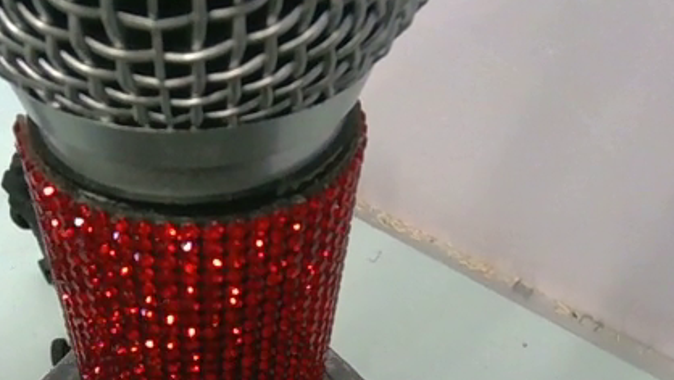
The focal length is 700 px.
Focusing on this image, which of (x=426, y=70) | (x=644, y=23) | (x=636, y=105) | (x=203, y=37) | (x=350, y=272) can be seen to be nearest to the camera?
(x=203, y=37)

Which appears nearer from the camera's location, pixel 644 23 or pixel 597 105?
pixel 644 23

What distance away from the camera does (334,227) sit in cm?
8.0

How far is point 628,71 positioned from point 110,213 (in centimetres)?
40.0

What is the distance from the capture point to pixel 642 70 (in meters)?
0.415

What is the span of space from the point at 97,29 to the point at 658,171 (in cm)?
43.6

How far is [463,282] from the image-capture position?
0.533m

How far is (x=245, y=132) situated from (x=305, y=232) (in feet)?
0.055

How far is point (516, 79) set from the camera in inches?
18.26

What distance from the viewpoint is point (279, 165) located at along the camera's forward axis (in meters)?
0.069

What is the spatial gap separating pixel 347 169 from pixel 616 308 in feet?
1.574

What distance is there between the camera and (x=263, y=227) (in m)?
0.070

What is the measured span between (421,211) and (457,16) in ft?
0.546

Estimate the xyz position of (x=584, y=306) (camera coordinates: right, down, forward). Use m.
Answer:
(0.173, 0.085, 0.527)

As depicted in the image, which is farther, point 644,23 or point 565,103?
point 565,103

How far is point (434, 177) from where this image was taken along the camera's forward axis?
547 mm

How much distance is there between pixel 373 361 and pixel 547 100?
0.198 metres

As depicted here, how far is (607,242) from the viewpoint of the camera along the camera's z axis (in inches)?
19.18

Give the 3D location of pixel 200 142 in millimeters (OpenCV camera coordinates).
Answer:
(-12, -4, 62)

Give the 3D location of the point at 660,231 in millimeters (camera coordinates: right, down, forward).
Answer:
(191, 27, 459)

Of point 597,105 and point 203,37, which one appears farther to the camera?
point 597,105

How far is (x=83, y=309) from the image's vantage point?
0.079m

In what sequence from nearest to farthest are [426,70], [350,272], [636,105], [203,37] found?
[203,37] < [636,105] < [426,70] < [350,272]
